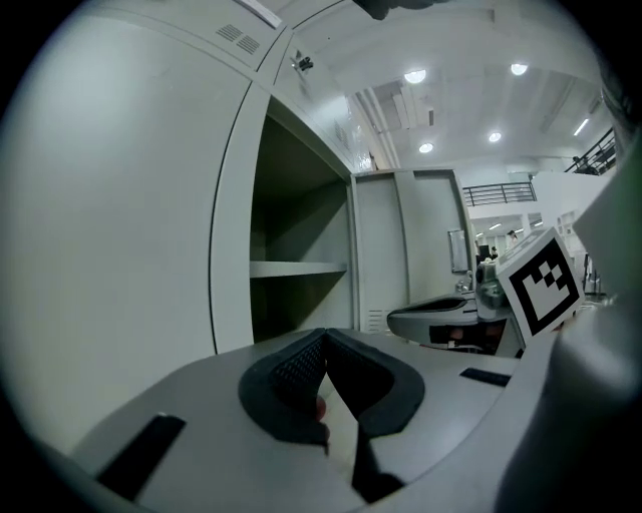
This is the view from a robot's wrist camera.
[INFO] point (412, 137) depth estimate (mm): 3190
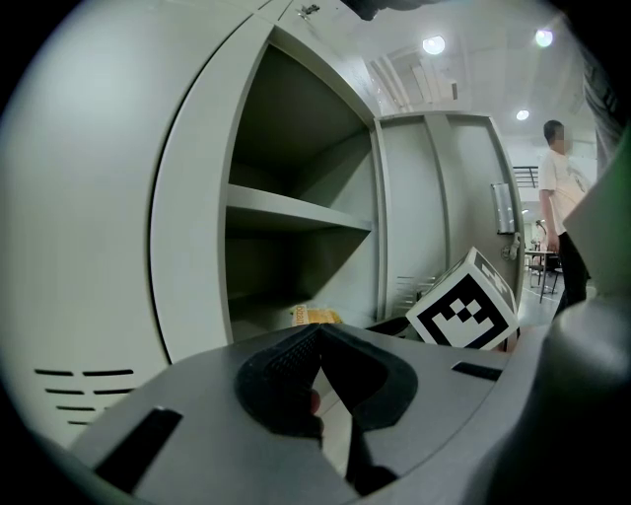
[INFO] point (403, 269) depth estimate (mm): 242
